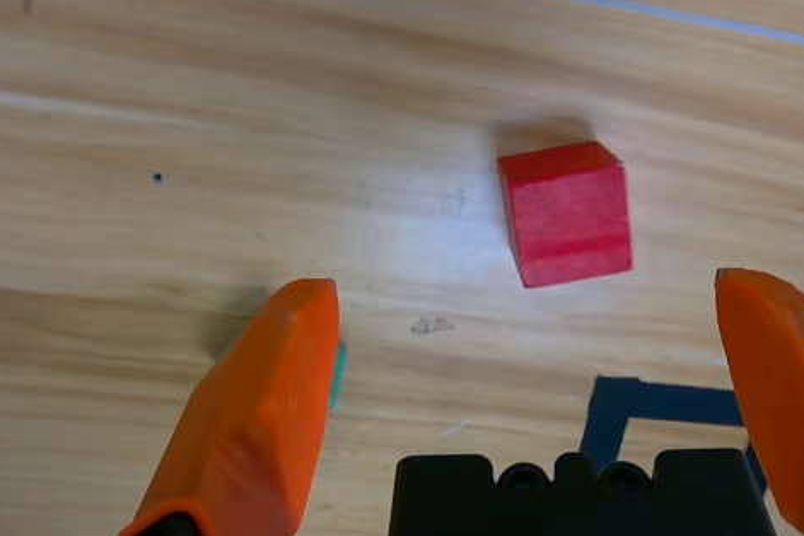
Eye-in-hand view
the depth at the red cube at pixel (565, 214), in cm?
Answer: 23.3
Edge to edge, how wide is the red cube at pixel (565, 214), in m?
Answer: 0.042
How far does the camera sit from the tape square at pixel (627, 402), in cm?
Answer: 30.9
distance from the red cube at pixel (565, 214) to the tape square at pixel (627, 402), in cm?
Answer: 11.7
